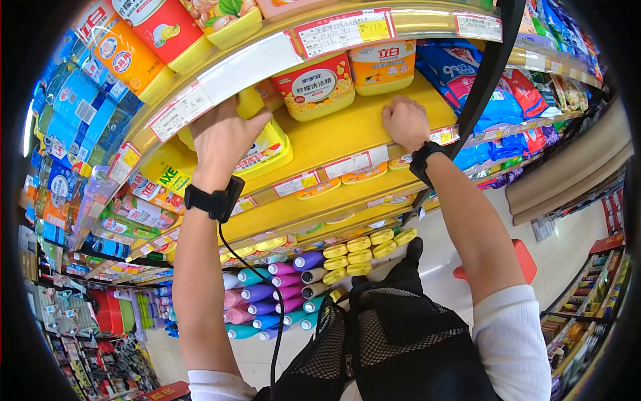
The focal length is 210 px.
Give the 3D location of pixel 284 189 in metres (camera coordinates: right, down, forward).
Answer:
(-0.086, -0.035, 0.408)

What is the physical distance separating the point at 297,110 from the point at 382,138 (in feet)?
0.588

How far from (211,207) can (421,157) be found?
313mm

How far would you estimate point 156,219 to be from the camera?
1.265 ft

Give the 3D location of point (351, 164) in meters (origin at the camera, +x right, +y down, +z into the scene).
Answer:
(0.048, -0.081, 0.388)

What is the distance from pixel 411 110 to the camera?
330 mm

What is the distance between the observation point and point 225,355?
210mm

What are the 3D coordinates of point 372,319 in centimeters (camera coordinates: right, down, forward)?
(7.8, 19.2, 30.7)

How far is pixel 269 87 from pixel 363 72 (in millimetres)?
211

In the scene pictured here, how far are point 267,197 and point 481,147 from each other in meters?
0.726

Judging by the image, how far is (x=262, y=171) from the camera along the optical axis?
15.04 inches

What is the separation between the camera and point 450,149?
40.0cm

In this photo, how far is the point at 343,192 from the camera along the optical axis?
0.655m

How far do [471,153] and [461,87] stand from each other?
0.319m

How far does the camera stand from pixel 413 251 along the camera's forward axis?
4.196ft

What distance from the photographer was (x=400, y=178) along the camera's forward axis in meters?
0.712

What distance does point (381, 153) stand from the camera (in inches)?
14.85

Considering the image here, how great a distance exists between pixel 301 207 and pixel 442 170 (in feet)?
1.558
